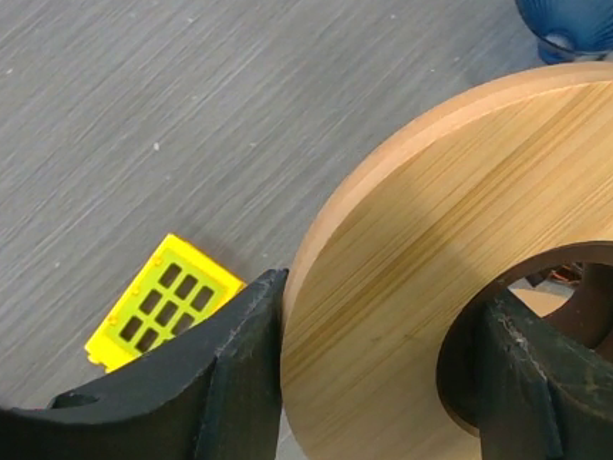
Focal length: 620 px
What distance is the spot at (475, 272) from the camera at (centimetres)? Just the number. 11.3
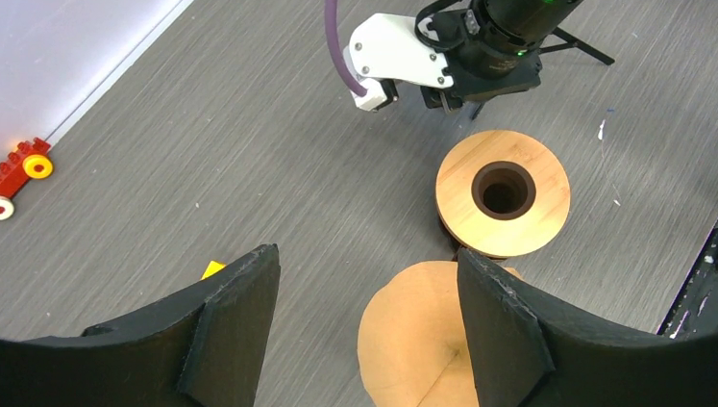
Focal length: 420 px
What distance is the spot at (501, 114) from the camera at (centimetres)? Just the number. 49.5
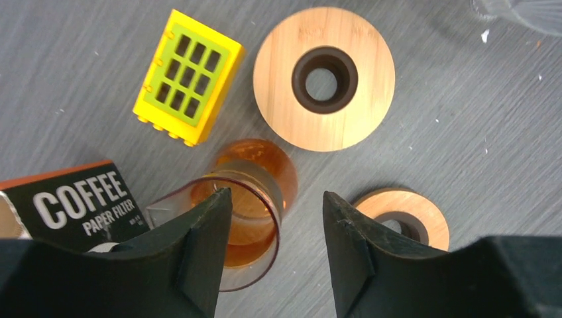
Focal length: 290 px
What distance is the spot at (267, 279) from the camera at (centimetres)? Just the number. 31.1
